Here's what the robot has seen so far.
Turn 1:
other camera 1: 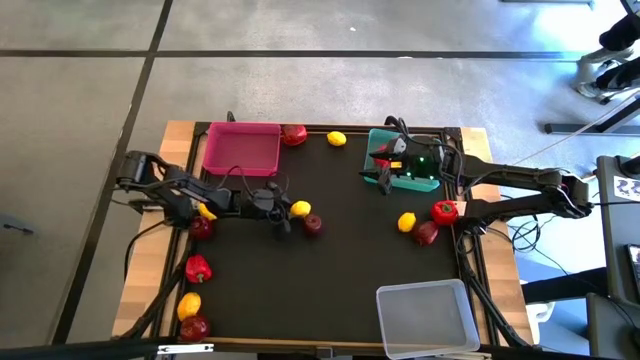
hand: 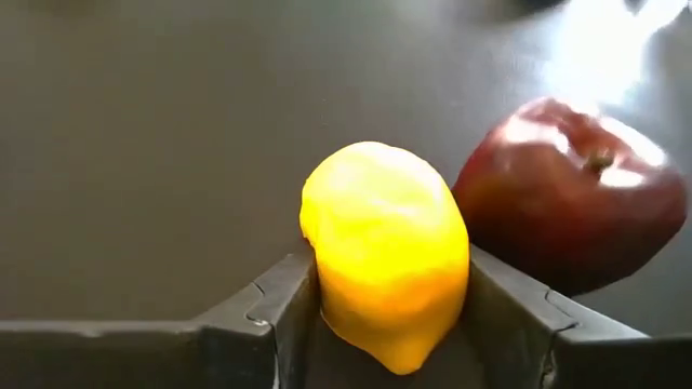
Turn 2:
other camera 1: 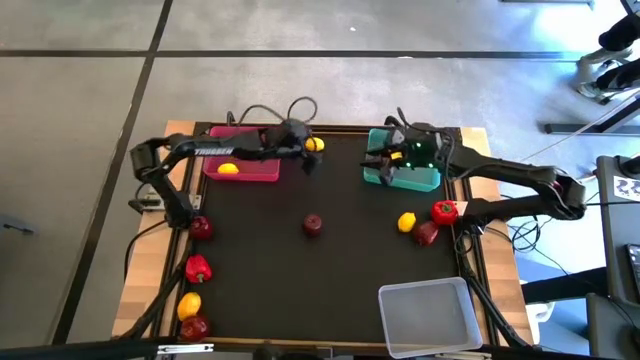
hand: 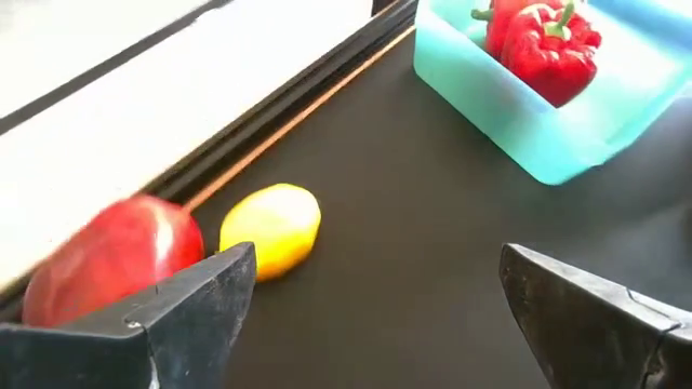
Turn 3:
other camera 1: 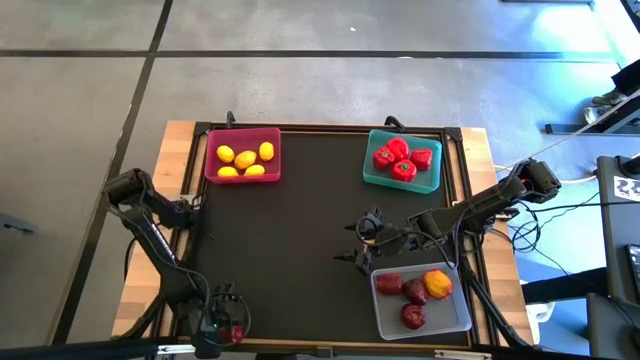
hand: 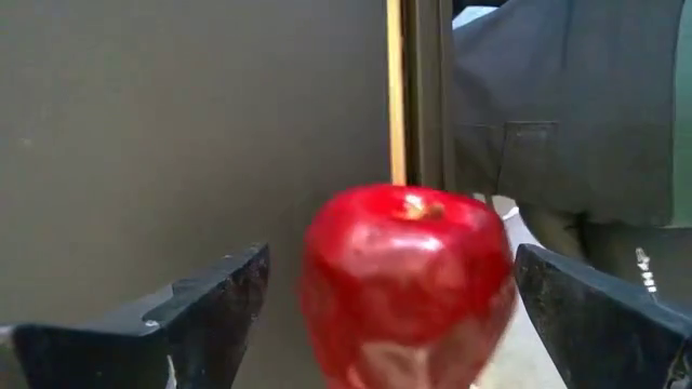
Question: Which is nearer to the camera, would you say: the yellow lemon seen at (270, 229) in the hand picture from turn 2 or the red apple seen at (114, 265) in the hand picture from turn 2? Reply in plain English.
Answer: Going with the red apple.

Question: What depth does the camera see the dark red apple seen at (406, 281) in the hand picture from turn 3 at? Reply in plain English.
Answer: About 0.091 metres from the camera.

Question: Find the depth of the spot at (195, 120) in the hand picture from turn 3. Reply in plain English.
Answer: 0.135 metres.

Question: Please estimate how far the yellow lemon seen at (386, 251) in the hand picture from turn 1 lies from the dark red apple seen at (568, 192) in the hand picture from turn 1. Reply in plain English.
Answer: I get 0.056 metres.

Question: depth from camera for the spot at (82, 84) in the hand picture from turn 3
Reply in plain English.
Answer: Around 0.123 metres.

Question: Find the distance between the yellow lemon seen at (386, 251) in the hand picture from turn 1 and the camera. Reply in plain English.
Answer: I'd say 0.086 metres.

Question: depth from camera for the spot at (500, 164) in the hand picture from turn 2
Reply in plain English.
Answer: Its depth is about 0.271 metres.

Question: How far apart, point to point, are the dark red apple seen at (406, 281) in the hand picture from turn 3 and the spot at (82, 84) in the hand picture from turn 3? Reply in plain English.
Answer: approx 0.130 metres

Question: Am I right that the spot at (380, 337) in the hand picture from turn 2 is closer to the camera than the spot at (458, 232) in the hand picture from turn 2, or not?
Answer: yes

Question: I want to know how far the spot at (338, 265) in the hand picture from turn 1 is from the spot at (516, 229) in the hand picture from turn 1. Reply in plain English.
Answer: About 0.056 metres, straight-line.

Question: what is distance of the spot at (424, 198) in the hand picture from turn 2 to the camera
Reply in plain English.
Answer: Maybe 0.254 metres.

